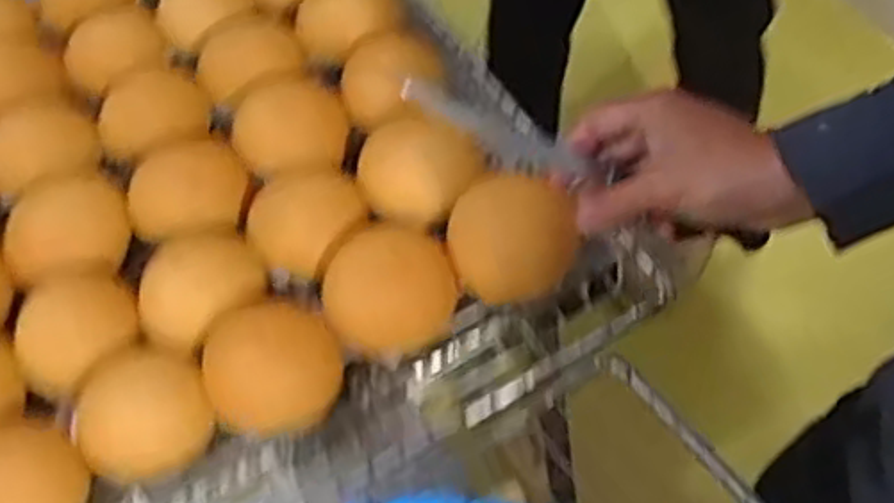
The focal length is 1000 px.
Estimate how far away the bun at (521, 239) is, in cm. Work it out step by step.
Opposite edges: (445, 239), (581, 239)
Real size: about 8.3 cm
Apparent size = 581 - 445 = 136 px
Distance from the camera = focal length * real size / apparent size = 1000 * 8.3 / 136 = 61.0 cm
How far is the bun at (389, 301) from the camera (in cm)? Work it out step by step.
Opposite edges: (320, 292), (460, 292)
Real size: about 8.3 cm
Apparent size = 460 - 320 = 140 px
Distance from the camera = focal length * real size / apparent size = 1000 * 8.3 / 140 = 59.3 cm
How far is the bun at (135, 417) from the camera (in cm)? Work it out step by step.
Opposite edges: (71, 417), (214, 418)
Real size: about 8.4 cm
Apparent size = sqrt((214 - 71)^2 + (418 - 417)^2) = 143 px
Distance from the camera = focal length * real size / apparent size = 1000 * 8.4 / 143 = 58.7 cm
